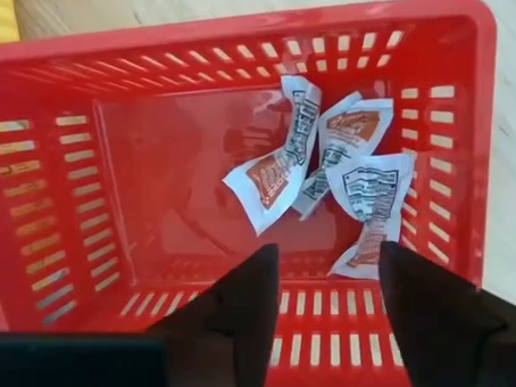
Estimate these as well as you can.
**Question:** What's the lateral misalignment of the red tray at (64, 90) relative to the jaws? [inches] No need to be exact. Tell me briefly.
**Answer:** That's 4 in to the left.

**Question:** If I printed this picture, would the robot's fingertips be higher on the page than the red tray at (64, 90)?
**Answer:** No.

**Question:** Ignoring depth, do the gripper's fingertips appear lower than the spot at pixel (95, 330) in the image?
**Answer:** No.

